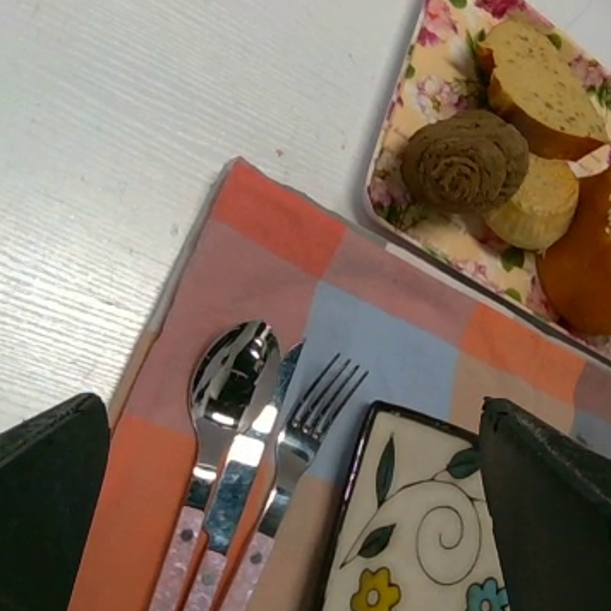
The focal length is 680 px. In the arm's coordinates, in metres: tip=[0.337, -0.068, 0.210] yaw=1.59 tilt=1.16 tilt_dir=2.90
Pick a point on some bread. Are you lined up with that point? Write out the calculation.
Bread: pixel (536, 93)
Spot straight below the gripper: (96, 444)
Error right in the picture ≈ 0.239 m
Error up in the picture ≈ 0.219 m
Picture right, in the arm's axes = (cos(yaw), sin(yaw)) = (cos(1.59), sin(1.59)) = (-0.019, 1.000)
Picture up, in the arm's axes = (-sin(yaw), cos(yaw)) = (-1.000, -0.019)
Move = error right * picture right + error up * picture up = 0.239 * (-0.019, 1.000) + 0.219 * (-1.000, -0.019) = (-0.224, 0.235) m
Target = tip + move = (0.337, -0.068) + (-0.224, 0.235) = (0.113, 0.167) m
Length of the move = sqrt((-0.224)^2 + 0.235^2) = 0.325 m
Lined up (within 0.02 m)? 0.325 >= 0.02, so no
